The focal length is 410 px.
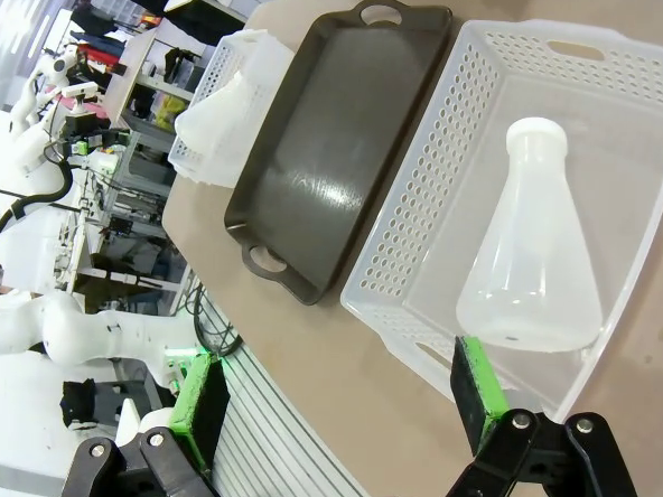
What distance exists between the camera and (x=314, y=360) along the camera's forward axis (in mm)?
478

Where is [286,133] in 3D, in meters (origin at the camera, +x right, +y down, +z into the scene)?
(-0.071, -0.180, 0.619)

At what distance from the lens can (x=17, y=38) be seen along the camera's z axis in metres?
3.575

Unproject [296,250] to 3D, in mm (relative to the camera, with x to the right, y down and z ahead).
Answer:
(-47, 2, 539)

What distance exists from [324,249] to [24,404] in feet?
10.987

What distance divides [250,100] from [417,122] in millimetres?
338

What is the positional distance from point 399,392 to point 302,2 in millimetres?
709

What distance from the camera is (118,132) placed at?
0.691 metres

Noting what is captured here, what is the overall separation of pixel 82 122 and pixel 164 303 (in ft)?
8.176

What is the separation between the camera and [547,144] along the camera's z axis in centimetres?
27.6

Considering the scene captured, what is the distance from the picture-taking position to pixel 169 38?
12.973ft

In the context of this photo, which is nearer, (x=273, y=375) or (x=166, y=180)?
(x=273, y=375)

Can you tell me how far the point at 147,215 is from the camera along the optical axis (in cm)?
271.4

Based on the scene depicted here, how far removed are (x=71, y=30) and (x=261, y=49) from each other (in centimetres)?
405.5

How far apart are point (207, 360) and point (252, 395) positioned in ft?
2.387

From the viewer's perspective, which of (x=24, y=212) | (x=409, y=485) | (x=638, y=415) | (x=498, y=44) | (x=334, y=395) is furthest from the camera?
(x=24, y=212)

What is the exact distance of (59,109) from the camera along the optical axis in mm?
665

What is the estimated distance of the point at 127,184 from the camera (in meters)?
2.184

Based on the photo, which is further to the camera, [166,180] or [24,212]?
[166,180]

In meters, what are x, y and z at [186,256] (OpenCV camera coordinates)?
(-0.295, 0.016, 0.793)

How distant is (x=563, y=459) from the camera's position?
8.0 cm

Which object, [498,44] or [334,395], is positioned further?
[334,395]

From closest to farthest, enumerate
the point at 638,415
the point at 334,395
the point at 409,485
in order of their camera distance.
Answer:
the point at 638,415 < the point at 409,485 < the point at 334,395
